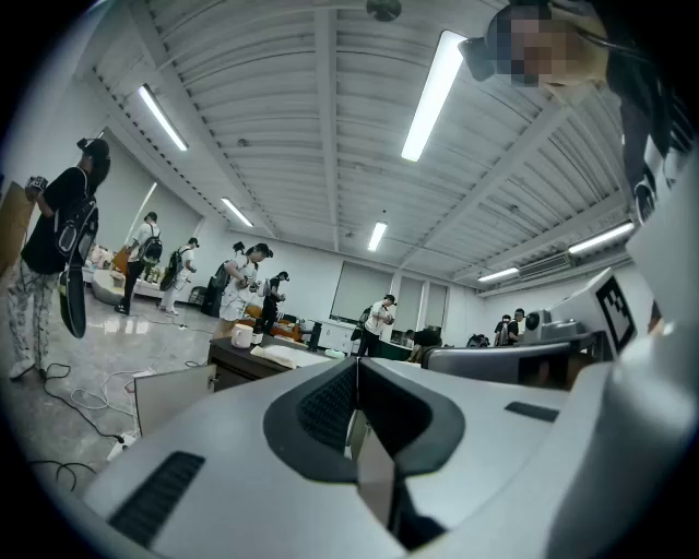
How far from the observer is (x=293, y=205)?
10.316ft

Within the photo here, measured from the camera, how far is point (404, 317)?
4.531 m

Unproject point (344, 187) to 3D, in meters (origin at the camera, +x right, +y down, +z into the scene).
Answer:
(-0.114, -1.441, 2.396)

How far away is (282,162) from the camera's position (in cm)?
203.9

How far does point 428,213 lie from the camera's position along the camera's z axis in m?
2.512

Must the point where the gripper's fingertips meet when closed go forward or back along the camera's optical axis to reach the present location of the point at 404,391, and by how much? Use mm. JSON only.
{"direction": "back", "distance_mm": 45}

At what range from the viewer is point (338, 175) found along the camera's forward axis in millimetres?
2177

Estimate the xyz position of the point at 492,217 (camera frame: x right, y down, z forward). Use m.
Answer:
(2.226, -0.972, 2.072)

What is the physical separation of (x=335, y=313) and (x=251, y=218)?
3.389 m

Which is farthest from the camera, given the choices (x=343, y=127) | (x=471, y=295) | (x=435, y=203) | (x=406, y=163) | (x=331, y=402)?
(x=471, y=295)

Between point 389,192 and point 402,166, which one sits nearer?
point 402,166

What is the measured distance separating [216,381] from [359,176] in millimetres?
2593

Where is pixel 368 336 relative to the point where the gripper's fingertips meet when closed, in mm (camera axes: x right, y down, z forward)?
(335, 1138, 3153)

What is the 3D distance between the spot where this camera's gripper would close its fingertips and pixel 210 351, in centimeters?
79.5

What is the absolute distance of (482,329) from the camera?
4.160m

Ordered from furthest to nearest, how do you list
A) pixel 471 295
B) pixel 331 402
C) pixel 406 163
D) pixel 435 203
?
1. pixel 471 295
2. pixel 435 203
3. pixel 406 163
4. pixel 331 402

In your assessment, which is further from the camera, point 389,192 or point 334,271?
point 334,271

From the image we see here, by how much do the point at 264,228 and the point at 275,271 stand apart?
1.236m

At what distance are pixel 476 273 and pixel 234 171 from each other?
19.089ft

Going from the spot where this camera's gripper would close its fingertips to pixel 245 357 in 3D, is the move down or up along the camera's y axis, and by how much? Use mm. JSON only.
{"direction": "down", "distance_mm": 262}

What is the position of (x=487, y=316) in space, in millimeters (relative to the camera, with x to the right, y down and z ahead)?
(3998, 1102, 4004)

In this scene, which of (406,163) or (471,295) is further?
(471,295)

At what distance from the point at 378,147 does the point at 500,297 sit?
4777 millimetres

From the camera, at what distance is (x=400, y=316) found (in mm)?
4537

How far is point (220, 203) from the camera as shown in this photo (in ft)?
11.084

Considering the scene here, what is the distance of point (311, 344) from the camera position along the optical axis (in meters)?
0.980

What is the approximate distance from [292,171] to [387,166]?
1445mm
